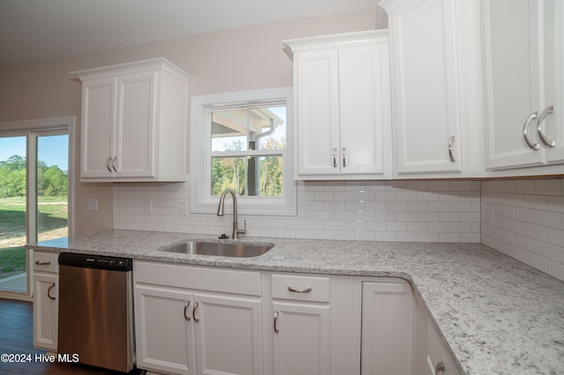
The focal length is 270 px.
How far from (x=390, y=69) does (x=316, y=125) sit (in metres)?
0.56

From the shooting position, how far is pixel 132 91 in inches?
87.3

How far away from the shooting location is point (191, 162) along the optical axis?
2500 millimetres

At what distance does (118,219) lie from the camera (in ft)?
8.90

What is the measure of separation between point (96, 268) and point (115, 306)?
282 mm

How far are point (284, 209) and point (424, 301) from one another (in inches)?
53.3

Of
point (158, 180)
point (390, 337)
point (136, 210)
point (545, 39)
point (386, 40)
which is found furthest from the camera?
point (136, 210)

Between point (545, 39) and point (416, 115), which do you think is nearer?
point (545, 39)

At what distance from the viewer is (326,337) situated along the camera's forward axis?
58.2 inches

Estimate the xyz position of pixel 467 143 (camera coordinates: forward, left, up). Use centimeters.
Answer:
(136, -94, 22)

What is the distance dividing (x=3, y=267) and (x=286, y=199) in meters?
3.66

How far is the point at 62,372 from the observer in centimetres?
191

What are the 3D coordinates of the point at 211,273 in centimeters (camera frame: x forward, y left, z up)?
(164, 43, -52)

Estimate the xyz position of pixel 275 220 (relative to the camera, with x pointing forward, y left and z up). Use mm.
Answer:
(2297, 56, -282)

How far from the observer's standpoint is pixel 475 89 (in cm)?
133

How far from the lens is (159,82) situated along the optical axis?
2.18 m

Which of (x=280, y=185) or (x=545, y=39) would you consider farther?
(x=280, y=185)

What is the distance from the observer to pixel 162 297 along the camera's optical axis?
174 cm

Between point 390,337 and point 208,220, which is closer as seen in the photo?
point 390,337

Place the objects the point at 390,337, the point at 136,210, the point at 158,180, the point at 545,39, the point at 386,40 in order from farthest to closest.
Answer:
the point at 136,210 → the point at 158,180 → the point at 386,40 → the point at 390,337 → the point at 545,39

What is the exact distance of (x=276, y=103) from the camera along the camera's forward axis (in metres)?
2.39

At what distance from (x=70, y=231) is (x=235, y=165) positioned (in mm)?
1993

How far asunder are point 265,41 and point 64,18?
1.71m
